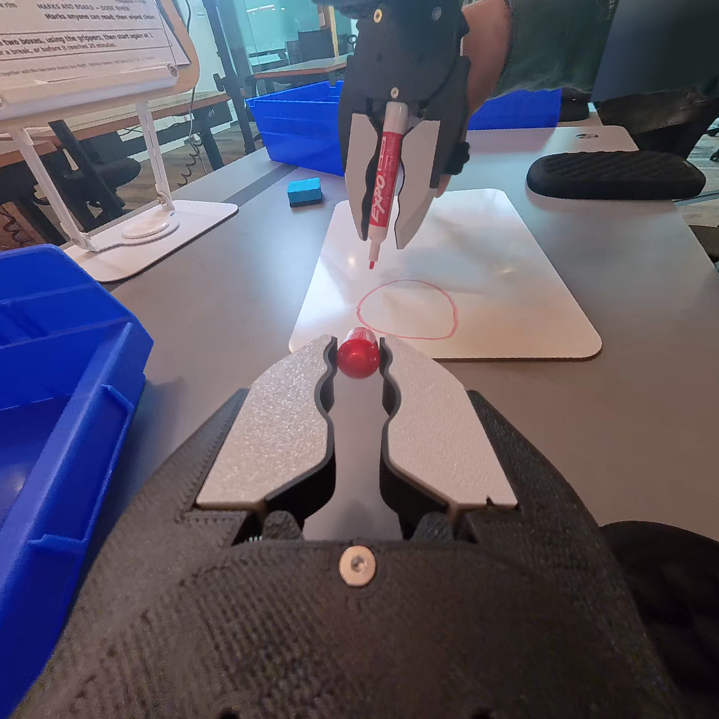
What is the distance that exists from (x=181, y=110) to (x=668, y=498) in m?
2.244

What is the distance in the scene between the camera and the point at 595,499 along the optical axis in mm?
147

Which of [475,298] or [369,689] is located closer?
[369,689]

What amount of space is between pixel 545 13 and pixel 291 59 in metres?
5.814

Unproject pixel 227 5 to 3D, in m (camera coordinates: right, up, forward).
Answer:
(-1.854, 4.967, 4.236)

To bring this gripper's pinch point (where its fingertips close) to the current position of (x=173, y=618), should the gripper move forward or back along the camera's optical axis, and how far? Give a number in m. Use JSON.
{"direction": "back", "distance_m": 0.101}

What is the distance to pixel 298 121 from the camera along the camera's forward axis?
521 millimetres

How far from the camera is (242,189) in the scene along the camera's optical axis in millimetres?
537

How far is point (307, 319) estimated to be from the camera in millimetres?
264

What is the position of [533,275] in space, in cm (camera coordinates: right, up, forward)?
(15.9, 7.7, 27.6)

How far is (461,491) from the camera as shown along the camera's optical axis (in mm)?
66

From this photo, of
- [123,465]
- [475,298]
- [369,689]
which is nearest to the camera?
[369,689]

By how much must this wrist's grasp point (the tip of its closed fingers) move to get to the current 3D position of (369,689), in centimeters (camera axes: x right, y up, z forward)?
(0.2, -5.1, -10.6)

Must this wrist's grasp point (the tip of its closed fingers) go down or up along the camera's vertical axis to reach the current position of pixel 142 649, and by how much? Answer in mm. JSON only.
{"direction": "down", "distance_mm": 48}

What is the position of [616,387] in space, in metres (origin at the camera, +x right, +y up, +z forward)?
(0.161, -0.017, 0.189)

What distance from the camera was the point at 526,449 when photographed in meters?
0.076

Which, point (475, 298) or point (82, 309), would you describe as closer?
point (82, 309)

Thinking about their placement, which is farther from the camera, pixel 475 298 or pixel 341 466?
pixel 475 298

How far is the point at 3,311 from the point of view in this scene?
0.597 ft

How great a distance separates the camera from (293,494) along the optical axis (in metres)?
0.067

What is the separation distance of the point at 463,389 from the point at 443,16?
234mm

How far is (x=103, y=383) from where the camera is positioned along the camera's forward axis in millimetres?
165

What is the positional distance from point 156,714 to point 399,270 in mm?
306

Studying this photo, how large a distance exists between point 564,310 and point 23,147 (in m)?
0.525

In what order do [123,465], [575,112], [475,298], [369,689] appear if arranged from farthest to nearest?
[575,112]
[475,298]
[123,465]
[369,689]

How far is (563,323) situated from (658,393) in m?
0.072

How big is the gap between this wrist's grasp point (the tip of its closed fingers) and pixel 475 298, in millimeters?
161
